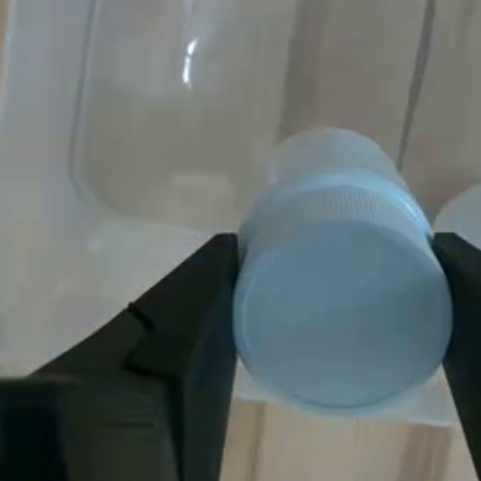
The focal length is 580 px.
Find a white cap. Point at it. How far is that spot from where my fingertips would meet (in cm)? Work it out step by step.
Where the fingertips would meet: pixel (348, 269), depth: about 10.9 cm
White cap: pixel (343, 304), depth: about 9.8 cm
Forward = object depth - fingertip depth = 9.8 - 10.9 = -1.1 cm
Right of the fingertips: about -0.2 cm
Down from the fingertips: about 0.4 cm
Distance = sqrt(forward^2 + right^2 + down^2) = sqrt((-1.1)^2 + (-0.2)^2 + 0.4^2) = 1.2 cm
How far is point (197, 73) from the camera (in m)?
0.190
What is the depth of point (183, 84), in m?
0.191
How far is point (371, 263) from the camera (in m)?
0.098
